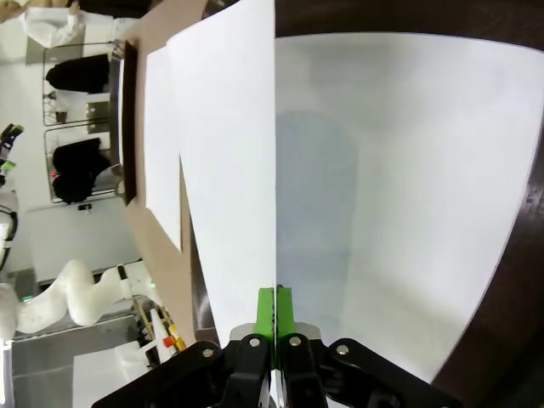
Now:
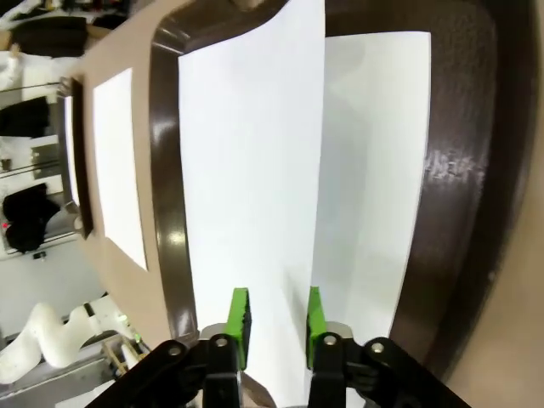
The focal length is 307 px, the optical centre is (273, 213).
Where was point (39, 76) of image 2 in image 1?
[100, 34]
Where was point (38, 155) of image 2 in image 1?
[94, 110]
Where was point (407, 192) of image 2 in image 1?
[486, 250]
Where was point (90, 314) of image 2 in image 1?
[122, 277]
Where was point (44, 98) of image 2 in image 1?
[106, 55]
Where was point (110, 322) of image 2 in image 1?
[141, 287]
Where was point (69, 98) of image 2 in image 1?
[123, 61]
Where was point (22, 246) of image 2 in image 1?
[68, 196]
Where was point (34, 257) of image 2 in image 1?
[79, 208]
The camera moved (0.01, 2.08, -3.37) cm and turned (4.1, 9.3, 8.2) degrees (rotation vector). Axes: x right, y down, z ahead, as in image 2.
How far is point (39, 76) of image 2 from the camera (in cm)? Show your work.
In image 1: (100, 34)
Lens distortion: too large to triangulate
Depth: about 287.9 cm
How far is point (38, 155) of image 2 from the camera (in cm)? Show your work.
In image 1: (94, 110)
Lens distortion: too large to triangulate
Depth: about 334.2 cm
